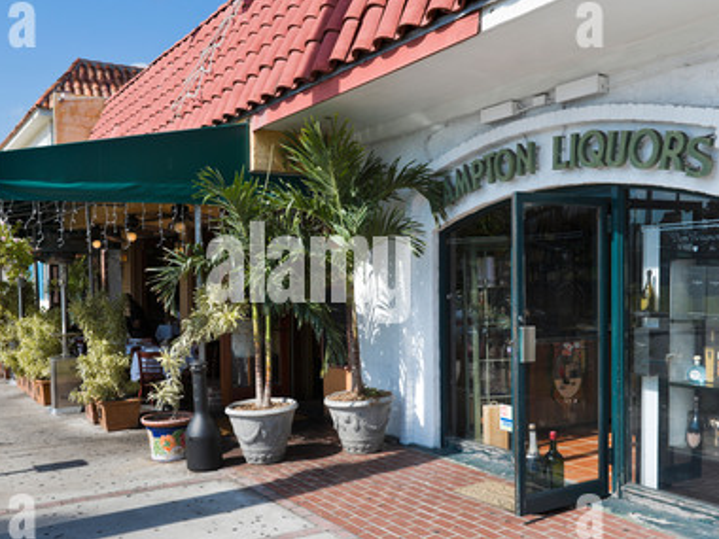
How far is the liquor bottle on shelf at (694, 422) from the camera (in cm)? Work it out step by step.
Edge pixels: (694, 395), (694, 449)
Real size ≈ 36.0 cm
Size in pixels = 449 − 395 = 54 px
Focal length ≈ 670 px
Distance = focal length × real size / size in pixels = 670 × 36.0 / 54 = 446.7 cm
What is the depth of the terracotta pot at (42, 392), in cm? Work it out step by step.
Edge pixels: (42, 379), (42, 406)
Real size ≈ 36.5 cm
Size in pixels = 406 − 379 = 27 px
Distance = focal length × real size / size in pixels = 670 × 36.5 / 27 = 905.7 cm
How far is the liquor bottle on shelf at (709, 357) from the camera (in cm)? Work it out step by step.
Edge pixels: (710, 329), (710, 386)
Real size ≈ 36.9 cm
Size in pixels = 386 − 329 = 57 px
Distance = focal length × real size / size in pixels = 670 × 36.9 / 57 = 433.7 cm
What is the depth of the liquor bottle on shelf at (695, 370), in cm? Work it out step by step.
Edge pixels: (696, 354), (696, 385)
Real size ≈ 20.3 cm
Size in pixels = 385 − 354 = 31 px
Distance = focal length × real size / size in pixels = 670 × 20.3 / 31 = 438.7 cm
